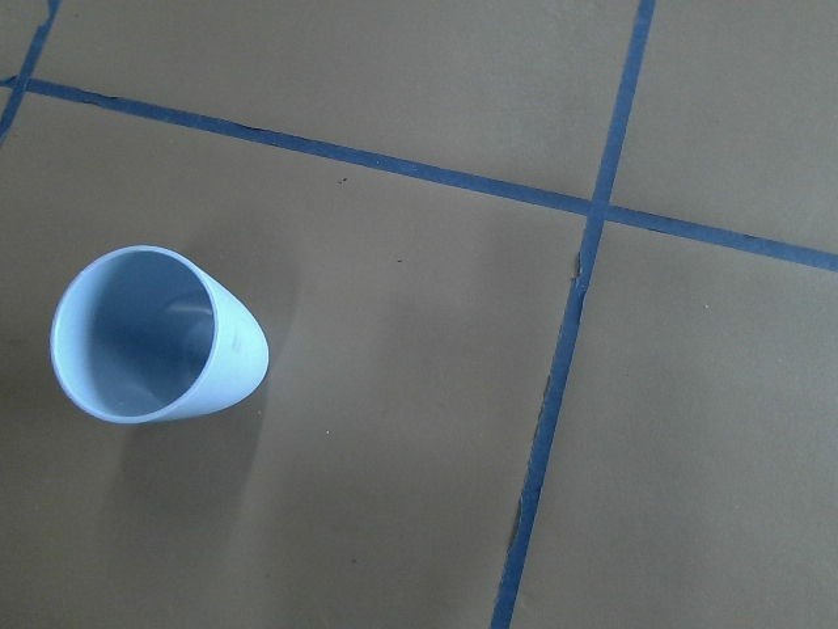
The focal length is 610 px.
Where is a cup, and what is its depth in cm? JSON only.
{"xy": [152, 343], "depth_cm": 34.4}
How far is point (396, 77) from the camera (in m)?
0.397
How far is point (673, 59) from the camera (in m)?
0.384
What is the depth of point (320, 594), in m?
0.342
